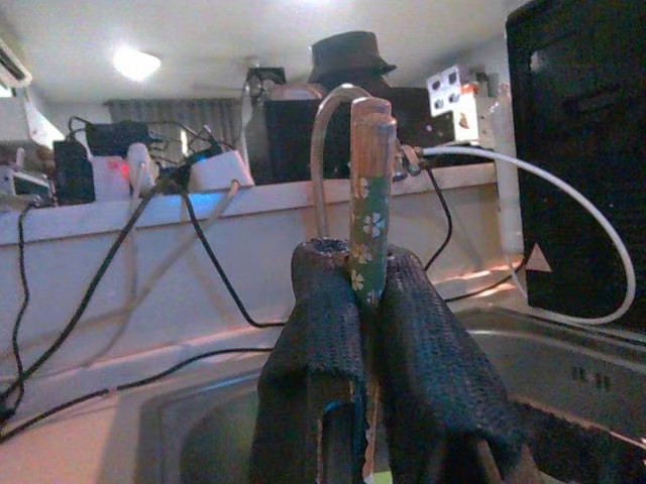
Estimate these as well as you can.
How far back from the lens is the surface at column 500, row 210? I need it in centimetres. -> 67.2 cm
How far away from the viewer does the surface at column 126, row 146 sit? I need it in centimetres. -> 53.0 cm
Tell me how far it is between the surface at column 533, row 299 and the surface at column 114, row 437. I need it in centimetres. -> 58.0 cm
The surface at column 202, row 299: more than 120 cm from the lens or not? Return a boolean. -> false
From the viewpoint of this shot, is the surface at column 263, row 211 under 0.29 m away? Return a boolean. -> false
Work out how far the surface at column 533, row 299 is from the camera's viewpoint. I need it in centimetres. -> 62.3 cm
